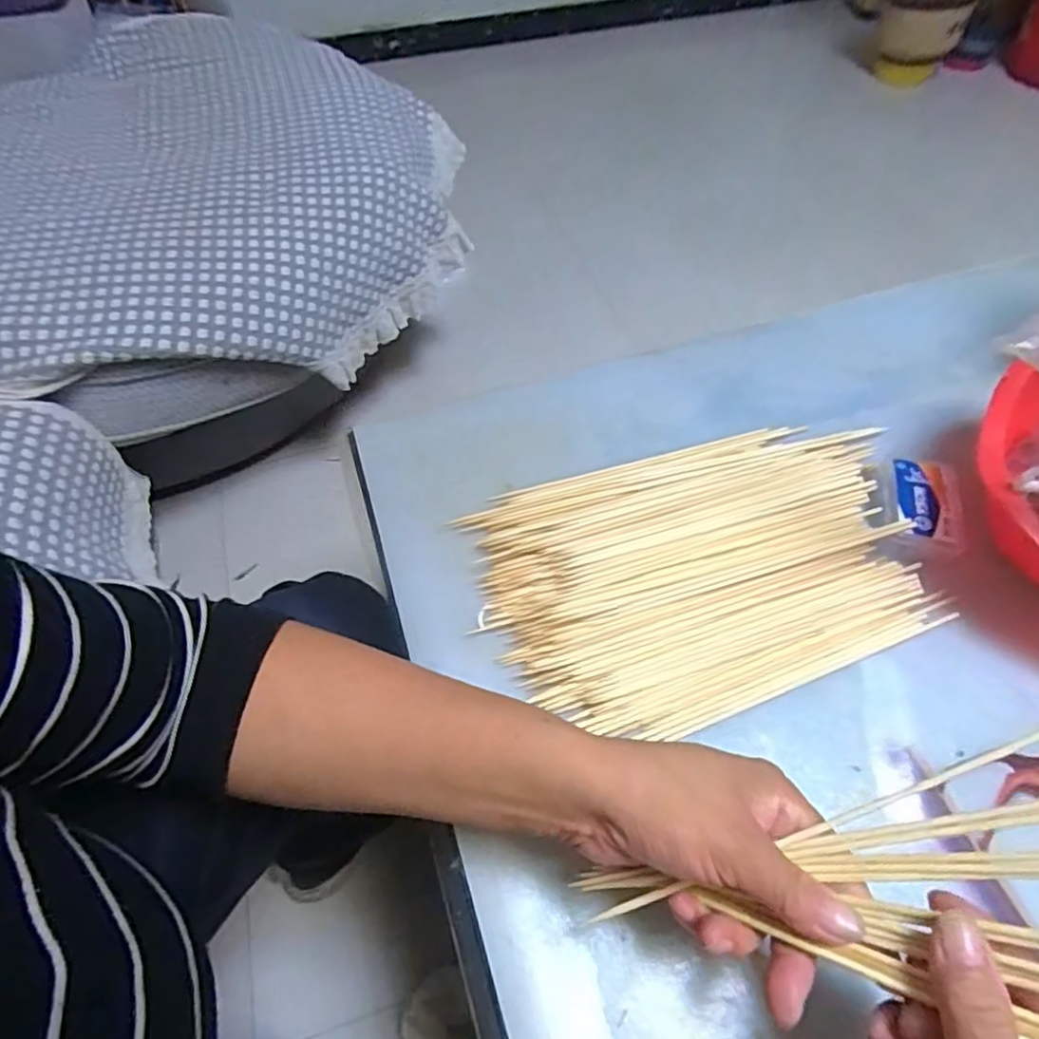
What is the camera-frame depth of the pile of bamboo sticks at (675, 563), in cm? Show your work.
Edge pixels: (482, 629), (908, 525)
Physical size across the line of sight ~ 32.0 cm
Size in the image = sqrt((908 - 482)**2 + (629 - 525)**2) = 439 px
Focal length ~ 640 px
Depth = focal length * physical size / size in the image = 640 * 32.0 / 439 = 46.7 cm
